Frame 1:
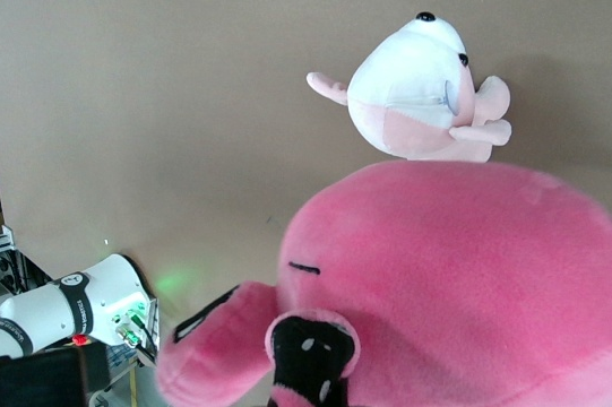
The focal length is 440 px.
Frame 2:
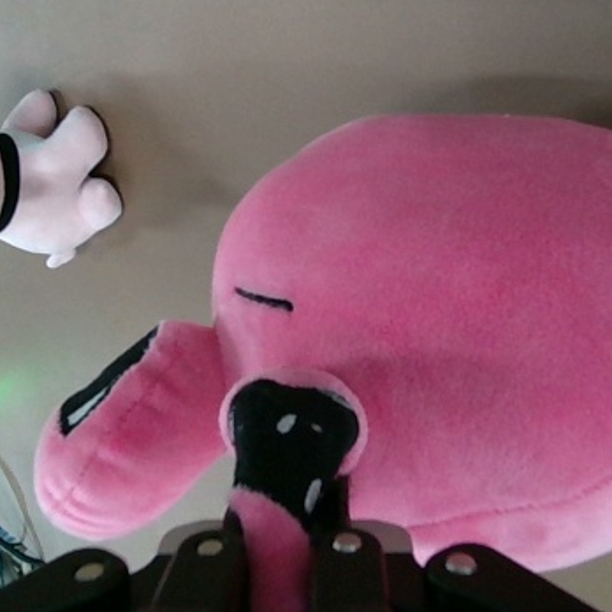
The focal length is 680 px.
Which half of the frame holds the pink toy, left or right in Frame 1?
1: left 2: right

2

